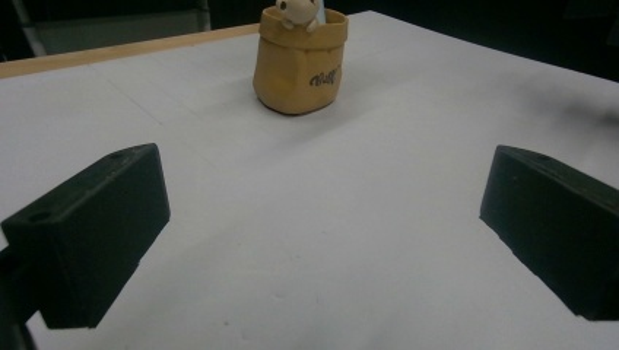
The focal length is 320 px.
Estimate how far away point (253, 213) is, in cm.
19.4
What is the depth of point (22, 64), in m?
0.35
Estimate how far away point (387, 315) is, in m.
0.15
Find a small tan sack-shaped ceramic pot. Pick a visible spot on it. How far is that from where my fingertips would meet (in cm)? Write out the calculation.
Where the fingertips would meet: pixel (323, 161), depth ≈ 10.8 cm
Small tan sack-shaped ceramic pot: pixel (297, 76), depth ≈ 26.5 cm
Ahead = object depth − fingertip depth = 26.5 − 10.8 = 15.7 cm
Right of the fingertips ≈ -1.5 cm
Down from the fingertips ≈ -7.8 cm
Distance = √(ahead² + right² + down²) = √(15.7² + (-1.5)² + (-7.8)²) = 17.6 cm
